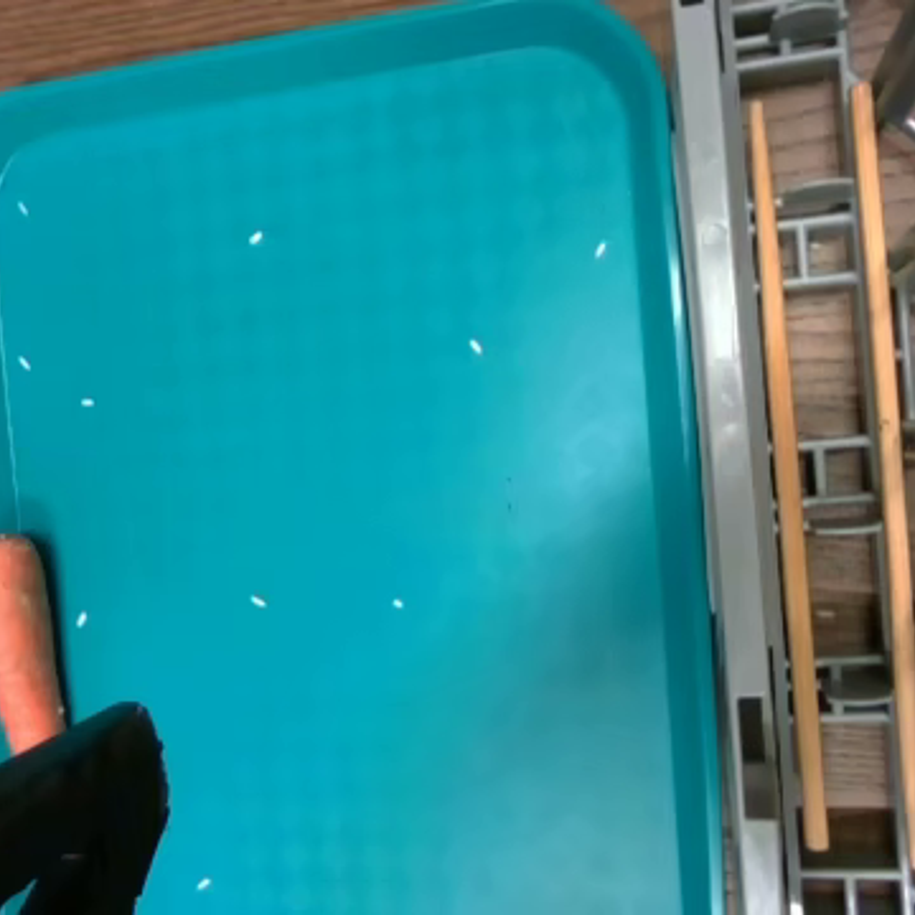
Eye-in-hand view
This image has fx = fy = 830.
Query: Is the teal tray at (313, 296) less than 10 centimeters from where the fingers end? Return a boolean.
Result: False
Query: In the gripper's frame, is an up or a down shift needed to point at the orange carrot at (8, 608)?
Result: Down
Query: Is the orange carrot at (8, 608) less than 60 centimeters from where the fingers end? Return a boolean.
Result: True
